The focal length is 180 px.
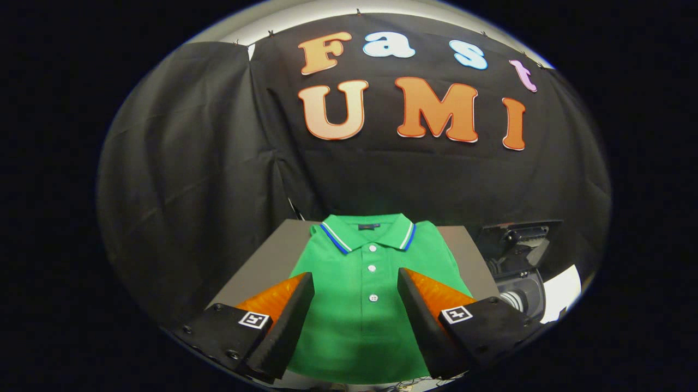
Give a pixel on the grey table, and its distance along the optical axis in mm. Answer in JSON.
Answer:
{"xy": [272, 250], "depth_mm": 279}

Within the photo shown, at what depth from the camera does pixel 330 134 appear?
0.811 metres

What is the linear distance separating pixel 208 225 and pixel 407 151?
101.1 centimetres

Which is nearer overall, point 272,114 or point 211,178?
point 211,178

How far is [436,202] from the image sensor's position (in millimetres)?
844

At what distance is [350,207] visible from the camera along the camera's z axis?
1.010 meters

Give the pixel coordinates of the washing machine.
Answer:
(521, 256)

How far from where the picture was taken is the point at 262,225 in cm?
89.9

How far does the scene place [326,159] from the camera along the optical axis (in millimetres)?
889

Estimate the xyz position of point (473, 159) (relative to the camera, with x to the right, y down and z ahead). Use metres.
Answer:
(0.565, -0.236, 0.683)

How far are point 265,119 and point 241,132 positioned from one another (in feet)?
0.548

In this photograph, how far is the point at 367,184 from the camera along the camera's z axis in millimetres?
903

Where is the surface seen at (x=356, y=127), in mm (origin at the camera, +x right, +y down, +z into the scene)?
(15, -405, 759)

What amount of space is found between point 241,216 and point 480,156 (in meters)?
1.230

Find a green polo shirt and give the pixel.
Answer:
(362,305)

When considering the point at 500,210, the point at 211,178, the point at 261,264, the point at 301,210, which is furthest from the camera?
the point at 301,210

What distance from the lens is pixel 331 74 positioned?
25.10 inches

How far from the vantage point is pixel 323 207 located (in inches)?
42.90

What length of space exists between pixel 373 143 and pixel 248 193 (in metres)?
0.692

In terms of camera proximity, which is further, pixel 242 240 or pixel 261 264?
pixel 242 240
